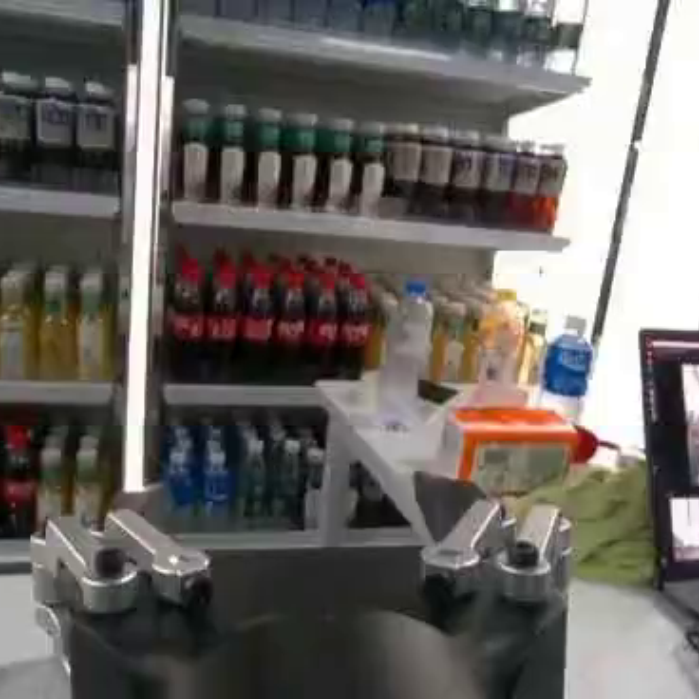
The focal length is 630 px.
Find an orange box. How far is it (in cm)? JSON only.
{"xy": [508, 445], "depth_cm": 73.8}
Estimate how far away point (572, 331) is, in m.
0.893
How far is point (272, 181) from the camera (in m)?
1.248
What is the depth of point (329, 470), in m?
1.181
